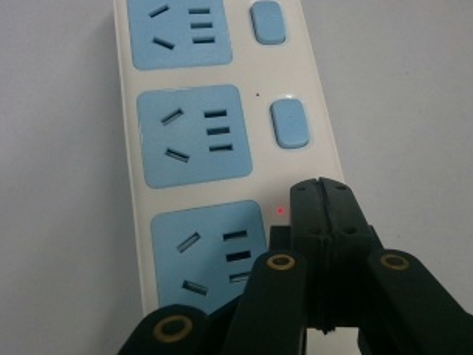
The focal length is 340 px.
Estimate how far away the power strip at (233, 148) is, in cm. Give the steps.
Real span: about 7.0 cm
Edges: (129, 159), (332, 139)
Span in the image = sqrt((332 - 129)^2 + (159 - 139)^2) = 204 px
Distance = focal length * real span / span in the image = 340 * 7.0 / 204 = 11.7 cm
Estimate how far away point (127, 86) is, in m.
0.116
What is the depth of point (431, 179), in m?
0.160
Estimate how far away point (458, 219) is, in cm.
15.7
